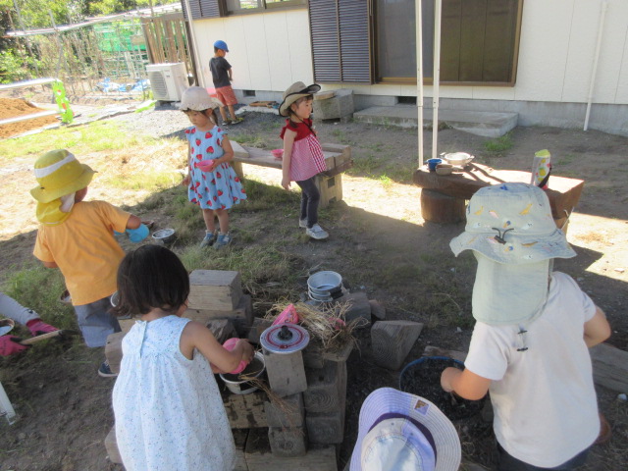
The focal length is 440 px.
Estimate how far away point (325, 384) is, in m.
2.016
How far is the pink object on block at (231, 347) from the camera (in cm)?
200.9
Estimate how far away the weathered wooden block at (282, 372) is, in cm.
193.8
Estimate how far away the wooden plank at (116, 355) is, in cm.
244.7
